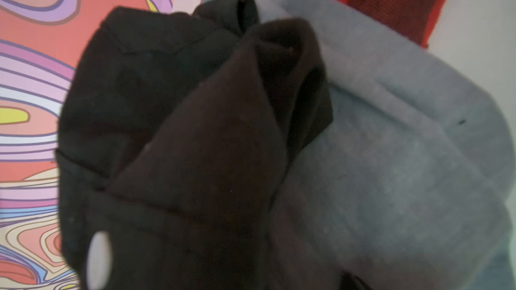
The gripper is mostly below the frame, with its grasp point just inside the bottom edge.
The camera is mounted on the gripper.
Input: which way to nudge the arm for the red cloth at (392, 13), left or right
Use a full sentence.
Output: To reach the red cloth at (392, 13), the hand has to go right.
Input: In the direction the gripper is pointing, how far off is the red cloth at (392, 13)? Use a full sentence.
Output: The gripper's remaining advance to be level with the red cloth at (392, 13) is 0.065 metres.
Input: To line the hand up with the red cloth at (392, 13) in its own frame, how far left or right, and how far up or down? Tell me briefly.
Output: The gripper should go 0.072 metres right and 0.110 metres up.
